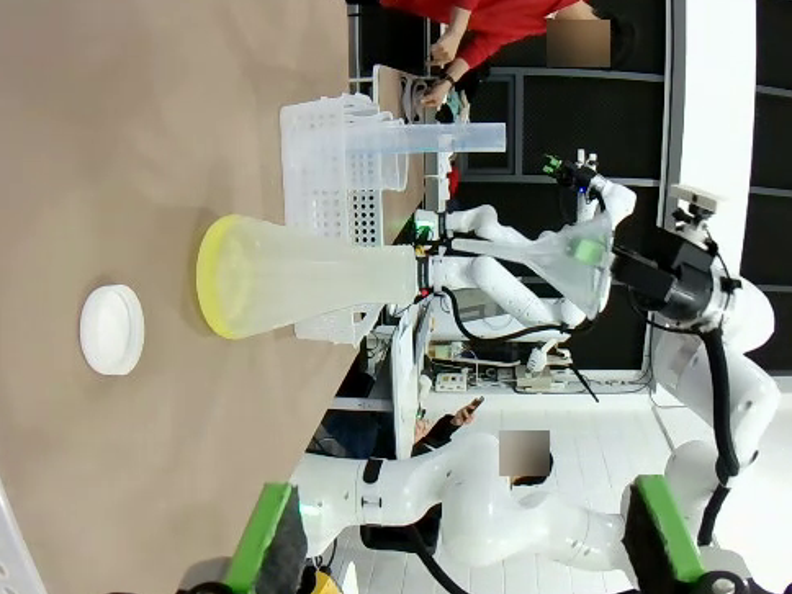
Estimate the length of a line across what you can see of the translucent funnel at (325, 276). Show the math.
Actual size ≈ 17.2 cm
Edge pixels: (197, 276), (416, 276)
Size in pixels = 416 − 197 = 219 px
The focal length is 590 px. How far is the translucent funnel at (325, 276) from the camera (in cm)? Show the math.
Distance = focal length × actual size ÷ size in pixels = 590 × 17.2 ÷ 219 = 46.3 cm
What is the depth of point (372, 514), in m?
0.915
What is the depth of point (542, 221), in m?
4.688
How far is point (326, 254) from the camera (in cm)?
43.6
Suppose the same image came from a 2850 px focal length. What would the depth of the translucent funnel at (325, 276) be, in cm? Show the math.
Distance = focal length × actual size ÷ size in pixels = 2850 × 17.2 ÷ 219 = 223.8 cm
